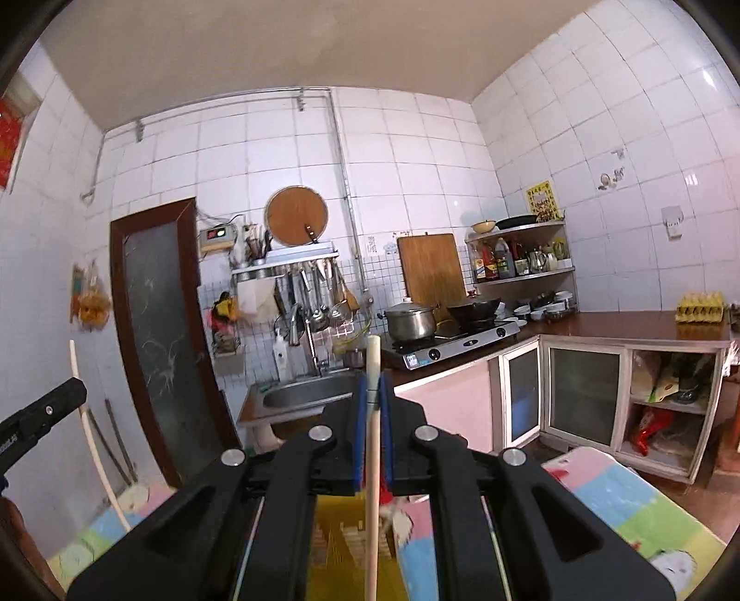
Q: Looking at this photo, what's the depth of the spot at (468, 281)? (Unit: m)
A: 1.92 meters
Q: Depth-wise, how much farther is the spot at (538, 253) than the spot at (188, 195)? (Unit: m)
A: 0.26 meters
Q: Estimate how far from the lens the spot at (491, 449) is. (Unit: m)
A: 1.37 meters
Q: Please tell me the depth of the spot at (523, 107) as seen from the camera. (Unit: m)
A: 1.58 meters
